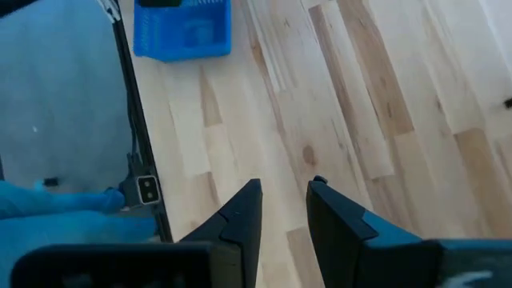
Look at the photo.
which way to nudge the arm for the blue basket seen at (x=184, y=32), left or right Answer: Left.
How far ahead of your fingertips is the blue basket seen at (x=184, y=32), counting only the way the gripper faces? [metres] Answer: 0.380 m.
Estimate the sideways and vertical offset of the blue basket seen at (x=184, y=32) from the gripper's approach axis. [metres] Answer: 0.140 m to the left and 0.081 m up.
